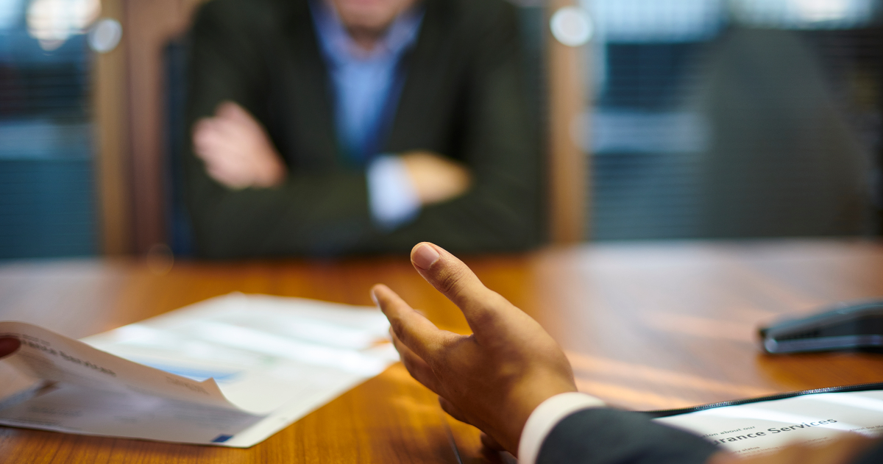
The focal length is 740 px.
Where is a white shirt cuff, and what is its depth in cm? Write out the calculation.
Location: (391, 193)
Endpoints: (383, 156), (397, 226)
Span in pixels = √((397 - 383)² + (226 - 156)²) = 71 px
Actual span ≈ 9.5 cm
Depth = focal length × actual span / span in pixels = 740 × 9.5 / 71 = 99.0 cm
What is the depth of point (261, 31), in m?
1.22
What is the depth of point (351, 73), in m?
1.29
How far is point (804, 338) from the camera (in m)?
0.54
